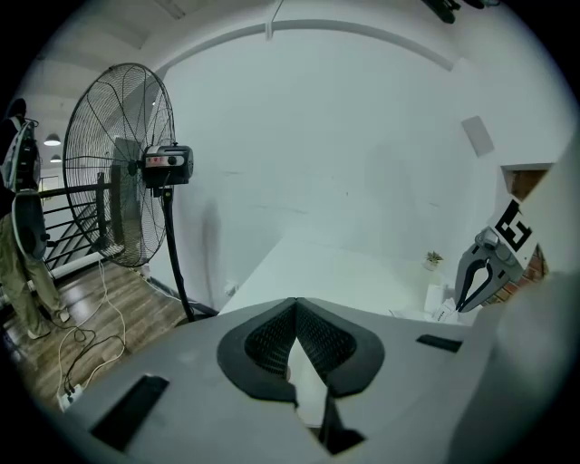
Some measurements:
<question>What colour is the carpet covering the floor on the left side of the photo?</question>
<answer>There's no carpet there; the floor looks like wooden planks.</answer>
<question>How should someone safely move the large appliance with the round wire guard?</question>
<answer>Switch it off and unplug it first, then move it by its stand and keep fingers out of the guard.</answer>
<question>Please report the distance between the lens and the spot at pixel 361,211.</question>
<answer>about 54.0 centimetres</answer>
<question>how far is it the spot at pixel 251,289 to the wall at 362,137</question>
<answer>about 67.6 centimetres</answer>
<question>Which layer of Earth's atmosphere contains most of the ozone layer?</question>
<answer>The stratosphere</answer>
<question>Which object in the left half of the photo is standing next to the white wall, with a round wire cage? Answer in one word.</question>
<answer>Fan</answer>
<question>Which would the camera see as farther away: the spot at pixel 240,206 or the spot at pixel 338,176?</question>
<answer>the spot at pixel 240,206</answer>
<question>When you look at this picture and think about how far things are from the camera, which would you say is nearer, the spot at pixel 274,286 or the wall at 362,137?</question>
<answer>the spot at pixel 274,286</answer>
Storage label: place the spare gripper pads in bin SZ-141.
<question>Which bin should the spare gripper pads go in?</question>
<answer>The spare gripper pads should go in bin SZ-141.</answer>
